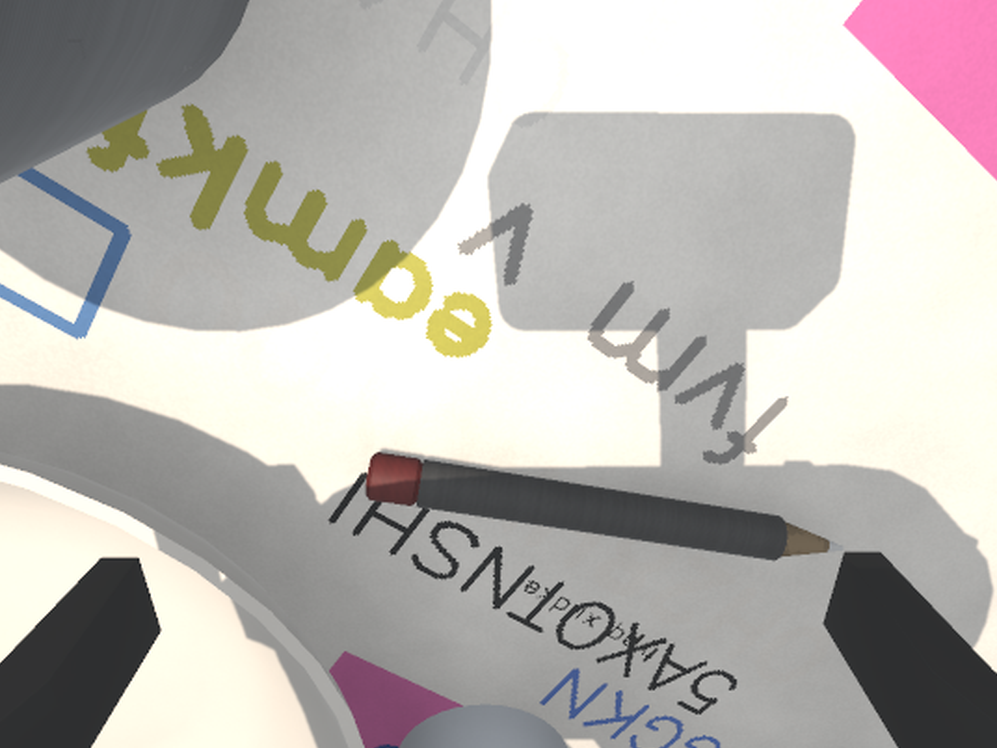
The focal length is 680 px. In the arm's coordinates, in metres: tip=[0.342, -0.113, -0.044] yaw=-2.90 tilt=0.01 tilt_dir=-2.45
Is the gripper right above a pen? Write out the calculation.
Pen: at (586, 508)
Where the gripper would land: (492, 434)
Offset right in the picture: about 0.018 m
Offset up in the picture: about -0.013 m
Picture right, in the arm's axes = (cos(yaw), sin(yaw)) = (cos(-2.90), sin(-2.90)) = (-0.971, -0.239)
Picture up, in the arm's axes = (-sin(yaw), cos(yaw)) = (0.239, -0.971)
Move = offset right * picture right + offset up * picture up = 0.018 * (-0.971, -0.239) + (-0.013) * (0.239, -0.971) = (-0.021, 0.008) m
Goal = tip + move = (0.342, -0.113) + (-0.021, 0.008) = (0.321, -0.105) m
Length of the move = sqrt((-0.021)^2 + 0.008^2) = 0.022 m
Lined up (within 0.02 m)? 0.022 >= 0.02, so no
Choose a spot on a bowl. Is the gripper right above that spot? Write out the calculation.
Bowl: at (190, 722)
Where the gripper would land: (492, 434)
Offset right in the picture: about -0.079 m
Offset up in the picture: about -0.081 m
Picture right, in the arm's axes = (cos(yaw), sin(yaw)) = (cos(-2.90), sin(-2.90)) = (-0.971, -0.239)
Picture up, in the arm's axes = (-sin(yaw), cos(yaw)) = (0.239, -0.971)
Move = offset right * picture right + offset up * picture up = -0.079 * (-0.971, -0.239) + (-0.081) * (0.239, -0.971) = (0.057, 0.098) m
Goal = tip + move = (0.342, -0.113) + (0.057, 0.098) = (0.399, -0.015) m
Length of the move = sqrt(0.057^2 + 0.098^2) = 0.113 m
Lined up (within 0.02 m)? 0.113 >= 0.02, so no
